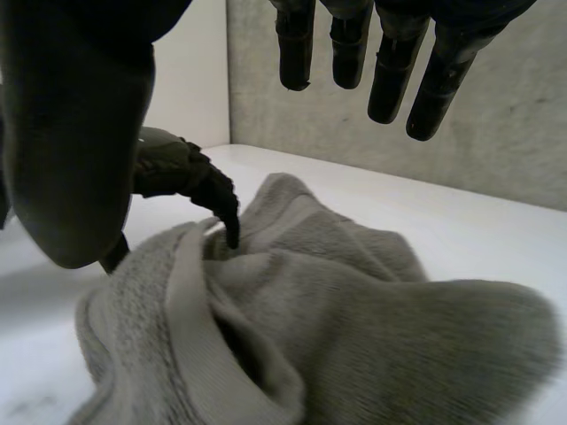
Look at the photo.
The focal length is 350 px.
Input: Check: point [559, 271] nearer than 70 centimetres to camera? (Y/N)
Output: Y.
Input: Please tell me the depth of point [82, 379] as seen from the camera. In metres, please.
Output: 0.26
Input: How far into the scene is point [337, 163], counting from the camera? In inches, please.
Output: 32
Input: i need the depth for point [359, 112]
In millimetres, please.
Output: 746
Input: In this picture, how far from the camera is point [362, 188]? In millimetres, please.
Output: 658
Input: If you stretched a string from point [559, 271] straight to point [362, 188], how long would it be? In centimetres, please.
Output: 33
